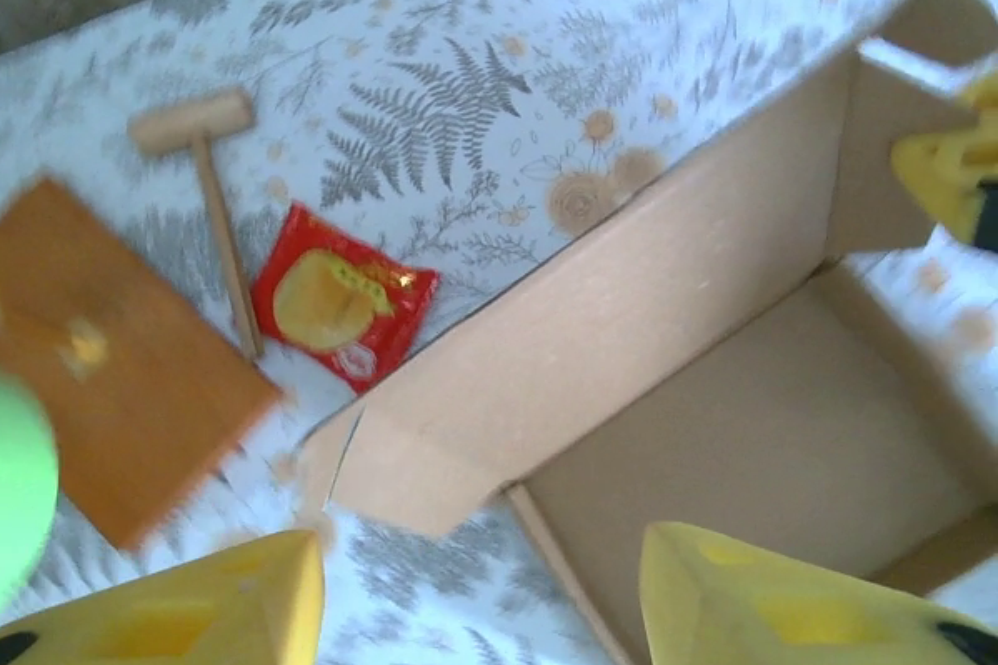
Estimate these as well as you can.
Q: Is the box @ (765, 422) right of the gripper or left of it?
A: right
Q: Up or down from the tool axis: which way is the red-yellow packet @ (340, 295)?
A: down
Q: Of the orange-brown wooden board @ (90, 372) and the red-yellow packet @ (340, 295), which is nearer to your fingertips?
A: the red-yellow packet
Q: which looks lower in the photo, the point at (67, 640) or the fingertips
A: the point at (67, 640)
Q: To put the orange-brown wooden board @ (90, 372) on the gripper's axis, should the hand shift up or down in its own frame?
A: down
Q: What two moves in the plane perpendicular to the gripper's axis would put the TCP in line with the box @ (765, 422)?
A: right 0.160 m; down 0.134 m
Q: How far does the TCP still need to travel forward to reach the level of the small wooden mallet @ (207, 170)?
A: about 0.328 m
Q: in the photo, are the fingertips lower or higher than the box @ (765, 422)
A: lower
